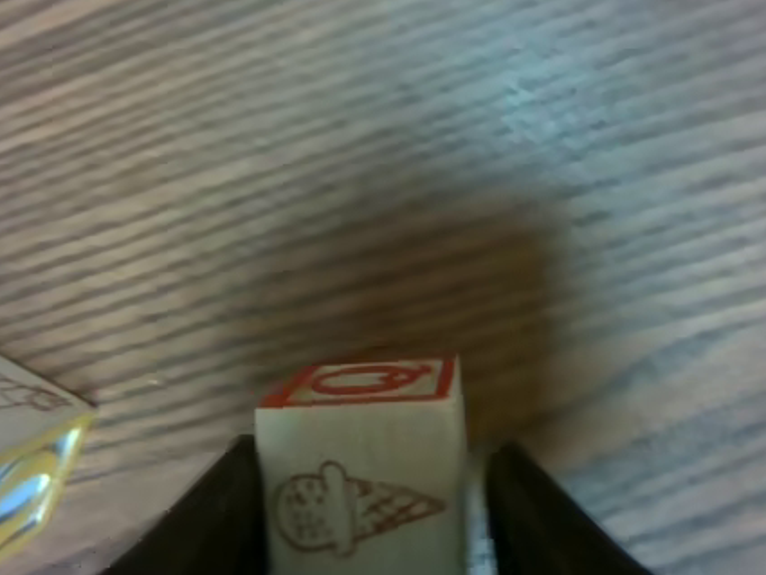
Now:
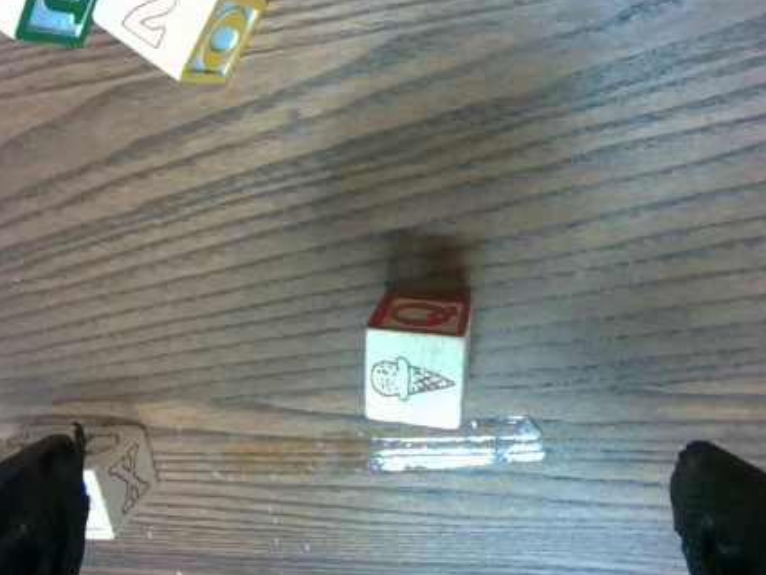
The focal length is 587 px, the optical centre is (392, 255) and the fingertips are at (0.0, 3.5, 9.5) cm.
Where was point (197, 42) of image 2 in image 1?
out of view
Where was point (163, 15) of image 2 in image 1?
out of view
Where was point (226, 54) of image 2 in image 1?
[27, 511]
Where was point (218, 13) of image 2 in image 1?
out of view
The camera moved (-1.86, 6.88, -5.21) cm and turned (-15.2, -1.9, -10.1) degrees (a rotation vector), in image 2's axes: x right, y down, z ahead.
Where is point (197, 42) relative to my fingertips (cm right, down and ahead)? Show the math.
In image 1: out of view, so can't triangulate
Estimated depth ≈ 15.8 cm
Right of the camera = (x - centre x) · depth / focal length = (197 - 392) · 15.8 / 587 = -5.2 cm
Down from the camera = (y - centre y) · depth / focal length = (42 - 255) · 15.8 / 587 = -5.7 cm
Offset = (right, down, depth) - fingertips = (-5.2, -5.7, 15.8) - (0.0, 3.5, 9.5) = (-5.2, -9.2, 6.3) cm
Is that point where the fingertips would close? no
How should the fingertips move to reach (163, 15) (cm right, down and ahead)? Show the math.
In image 1: out of view, so can't triangulate
Estimated depth ≈ 15.6 cm
Right of the camera = (x - centre x) · depth / focal length = (163 - 392) · 15.6 / 587 = -6.1 cm
Down from the camera = (y - centre y) · depth / focal length = (15 - 255) · 15.6 / 587 = -6.4 cm
Offset = (right, down, depth) - fingertips = (-6.1, -6.4, 15.6) - (0.0, 3.5, 9.5) = (-6.1, -9.9, 6.1) cm
Is that point where the fingertips would close? no
